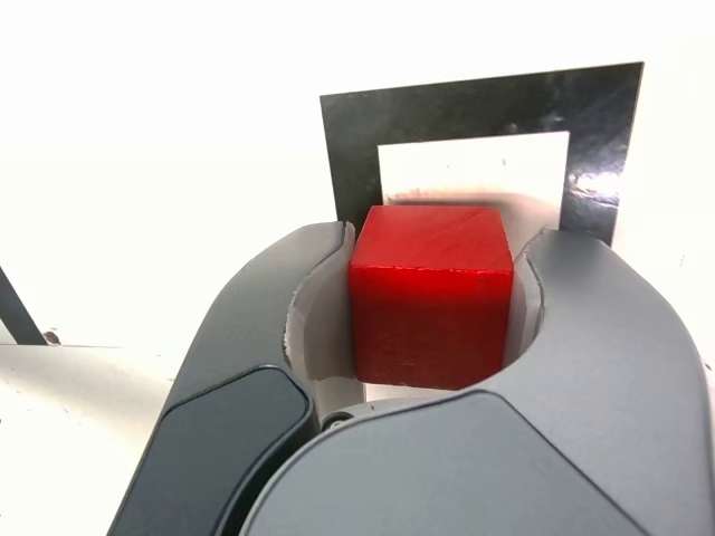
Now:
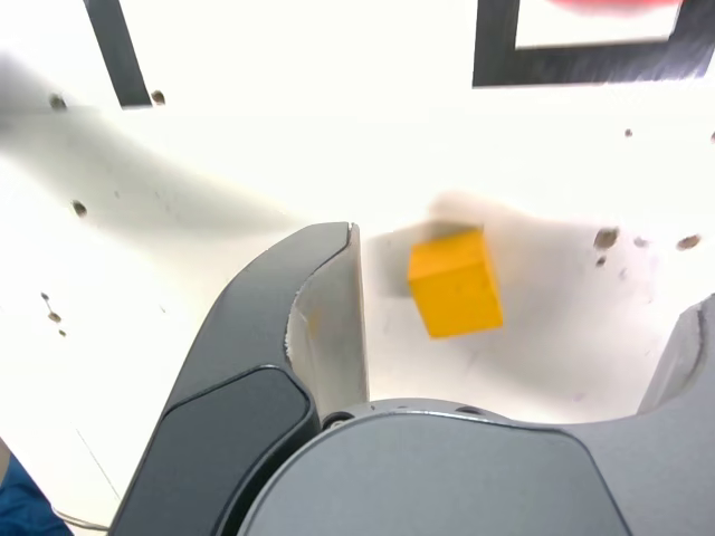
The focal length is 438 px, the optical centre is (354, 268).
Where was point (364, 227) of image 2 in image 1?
hidden
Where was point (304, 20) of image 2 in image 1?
[178, 286]
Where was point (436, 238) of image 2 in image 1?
hidden
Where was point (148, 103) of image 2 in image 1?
[43, 342]
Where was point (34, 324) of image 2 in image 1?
out of view
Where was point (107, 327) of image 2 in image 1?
[39, 513]
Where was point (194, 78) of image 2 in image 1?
[83, 325]
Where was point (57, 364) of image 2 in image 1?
out of view
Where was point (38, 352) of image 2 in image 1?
out of view
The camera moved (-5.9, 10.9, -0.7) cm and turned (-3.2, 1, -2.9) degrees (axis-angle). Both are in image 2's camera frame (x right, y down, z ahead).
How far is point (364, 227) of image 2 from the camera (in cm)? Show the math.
Same point in image 1: hidden, so can't triangulate
Depth by eye ≈ 25.4 cm
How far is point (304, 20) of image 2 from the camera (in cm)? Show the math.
Same point in image 1: (178, 286)
Lens distortion: small
Corrected for the turn = (178, 286) rotated by (3.2, -1, 2.9) degrees = (169, 252)
Disparity in y = 252 - 20 = 232 px
Pixels from centre = 252 - 268 = -16 px
Depth = (focal length · move down - pixels from centre · move ahead) / disparity = (438 · 10.9 - (-16) · (-0.7)) / 232 = (4774.2 - 11.2) / 232 = 4763 / 232 = 20.5 cm
